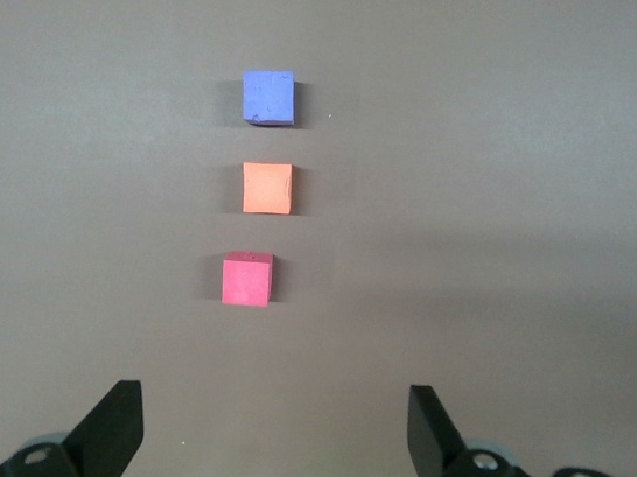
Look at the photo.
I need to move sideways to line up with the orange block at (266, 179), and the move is 38mm left.
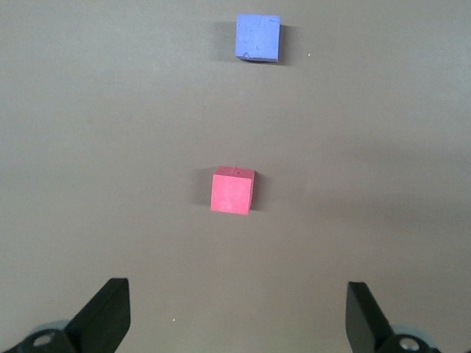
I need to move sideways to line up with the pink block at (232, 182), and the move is 35mm left.
